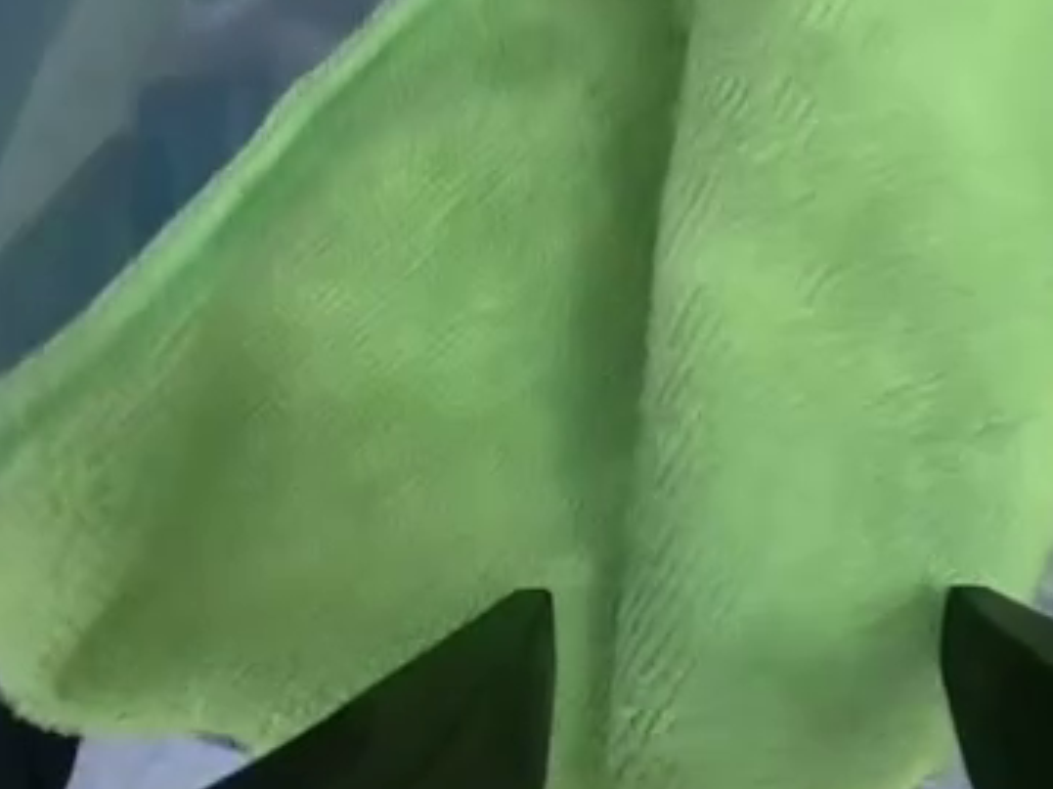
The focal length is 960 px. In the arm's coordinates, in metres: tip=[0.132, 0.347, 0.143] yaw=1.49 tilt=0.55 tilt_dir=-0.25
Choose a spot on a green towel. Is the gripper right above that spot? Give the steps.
Green towel: at (813, 156)
Going straight down, the gripper lands at: (766, 592)
Gap right in the picture: about 0.001 m
Gap up in the picture: about 0.032 m
Picture right, in the arm's axes = (cos(yaw), sin(yaw)) = (cos(1.49), sin(1.49)) = (0.081, 0.997)
Picture up, in the arm's axes = (-sin(yaw), cos(yaw)) = (-0.997, 0.081)
Move = gap right * picture right + gap up * picture up = 0.001 * (0.081, 0.997) + 0.032 * (-0.997, 0.081) = (-0.032, 0.004) m
Goal = tip + move = (0.132, 0.347) + (-0.032, 0.004) = (0.100, 0.351) m
Distance to move = sqrt((-0.032)^2 + 0.004^2) = 0.032 m
Lined up (within 0.02 m)? 0.032 >= 0.02, so no
